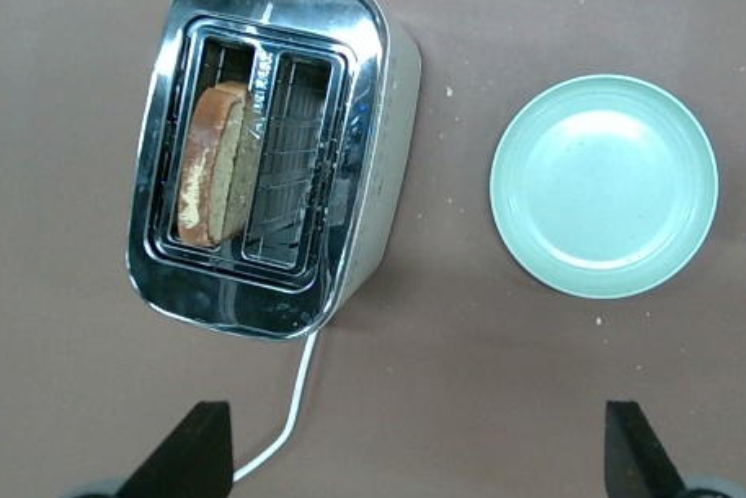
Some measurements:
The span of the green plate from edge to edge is 198mm.
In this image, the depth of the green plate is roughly 573mm.
